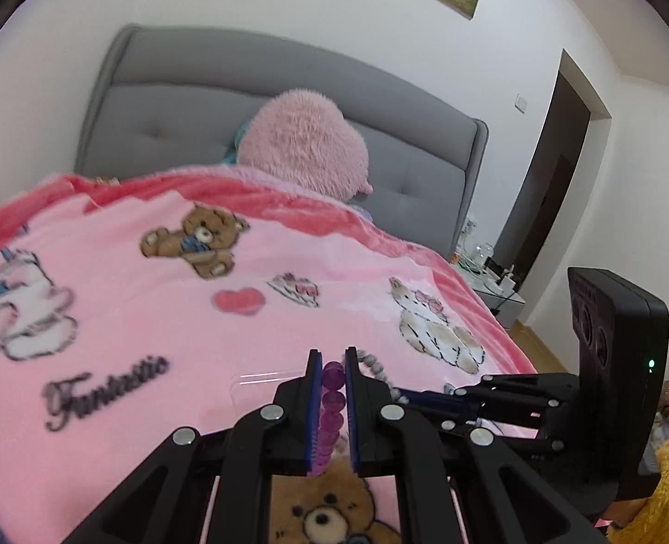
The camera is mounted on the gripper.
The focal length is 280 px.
**Check: the pink fluffy cushion at x=304, y=152 nearer than 200 cm to camera?**
yep

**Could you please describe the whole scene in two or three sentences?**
A gripper is holding a string of round beads above a bed covered with a pink blanket decorated with cartoon animals. A fluffy cushion rests against a padded headboard at the far end of the bed. A small bedside table with some items on it stands near a doorway on the right.

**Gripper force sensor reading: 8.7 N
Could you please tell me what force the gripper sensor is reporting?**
8.7 N

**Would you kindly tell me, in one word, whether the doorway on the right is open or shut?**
Open

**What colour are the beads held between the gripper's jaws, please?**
Purple

**does the grey headboard at x=165, y=101 sit closer to the lens than point x=403, y=395 does**
nope

